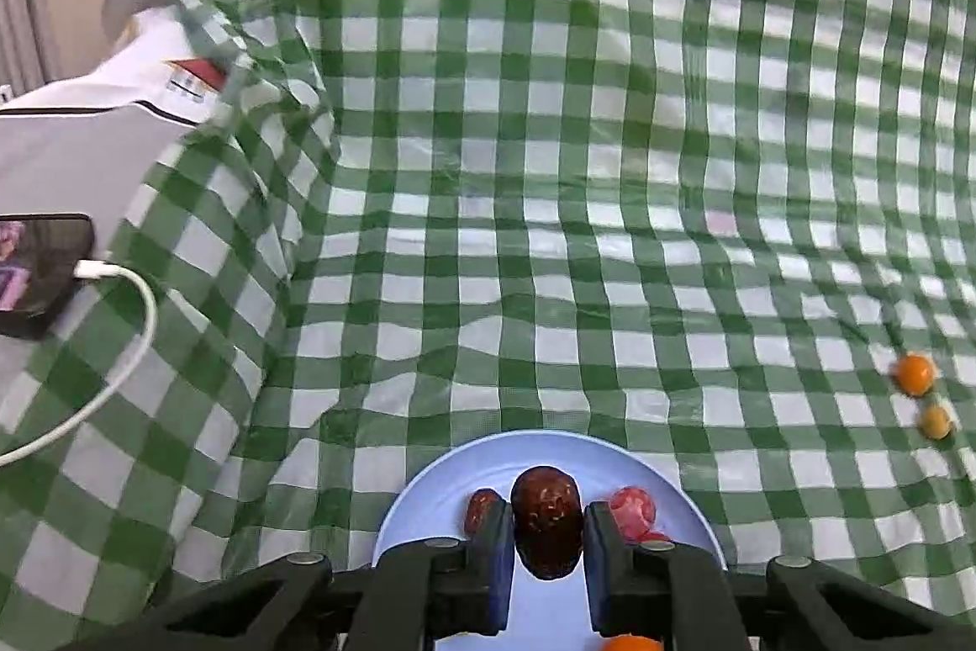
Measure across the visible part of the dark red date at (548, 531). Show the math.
Actual span ~ 2.7 cm
Edges: (542, 466), (553, 579)
Apparent span = sqrt((553 - 542)**2 + (579 - 466)**2) = 114 px
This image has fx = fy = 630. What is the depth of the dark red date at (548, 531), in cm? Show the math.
Distance from the camera = focal length * actual span / apparent span = 630 * 2.7 / 114 = 14.9 cm
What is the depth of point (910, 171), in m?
0.62
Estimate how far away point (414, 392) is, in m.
0.41
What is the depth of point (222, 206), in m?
0.36
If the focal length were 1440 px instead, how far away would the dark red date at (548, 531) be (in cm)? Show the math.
Distance from the camera = focal length * actual span / apparent span = 1440 * 2.7 / 114 = 34.1 cm
